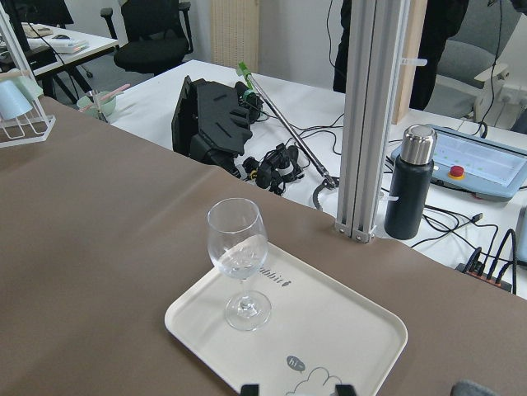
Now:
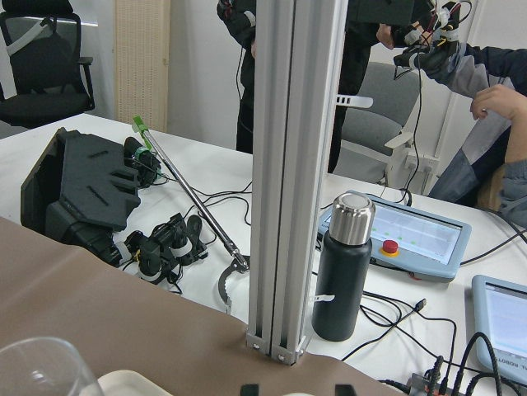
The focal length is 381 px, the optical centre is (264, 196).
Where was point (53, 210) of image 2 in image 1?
[196, 141]
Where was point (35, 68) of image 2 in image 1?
[142, 16]
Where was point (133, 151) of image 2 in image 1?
[242, 93]
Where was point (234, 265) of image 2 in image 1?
[324, 183]
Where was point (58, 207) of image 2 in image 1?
[199, 138]
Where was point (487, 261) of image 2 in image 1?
out of view
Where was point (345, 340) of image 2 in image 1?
[409, 239]
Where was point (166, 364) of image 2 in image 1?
[283, 237]
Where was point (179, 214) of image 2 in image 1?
[282, 144]
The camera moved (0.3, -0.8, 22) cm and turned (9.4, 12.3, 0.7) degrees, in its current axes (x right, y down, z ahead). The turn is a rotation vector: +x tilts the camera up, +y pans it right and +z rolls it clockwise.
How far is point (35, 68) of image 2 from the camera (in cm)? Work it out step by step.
Match in image 1: (142, 16)
Lens distortion: small
Without the rotation = (142, 16) rotated by (-9.4, -12.3, -0.7) degrees = (53, 77)
Shift in x = 53 − 35 = 18 px
Pixels from centre = 53 − 264 = -211 px
Depth = (focal length × move right − pixels from centre × move ahead) / shift = (381 × 0.3 − (-211) × 22) / 18 = (114.3 − (-4642)) / 18 = 4756.3 / 18 = 264.2 cm
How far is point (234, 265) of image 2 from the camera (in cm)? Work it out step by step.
Match in image 1: (324, 183)
Lens distortion: small
Without the rotation = (324, 183) rotated by (-9.4, -12.3, -0.7) degrees = (242, 246)
Shift in y = 246 − 265 = -19 px
Pixels from centre = 246 − 196 = 50 px
Depth = (focal length × move down − pixels from centre × move ahead) / shift = (381 × (-0.8) − 50 × 22) / (-19) = (-304.8 − 1100) / (-19) = -1404.8 / (-19) = 73.9 cm
